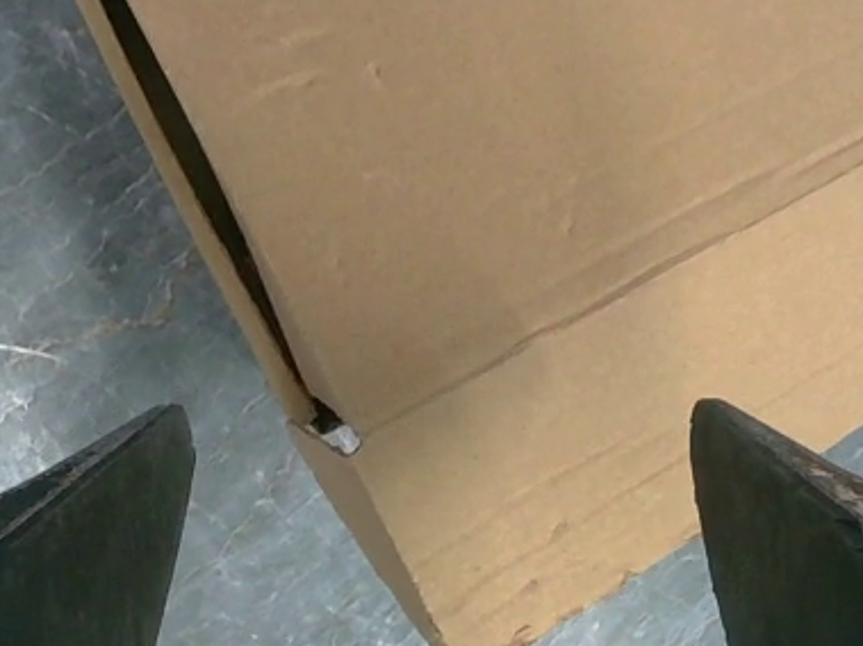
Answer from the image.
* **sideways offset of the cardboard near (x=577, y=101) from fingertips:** Right 30 millimeters.
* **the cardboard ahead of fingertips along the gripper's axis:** 68 millimeters.
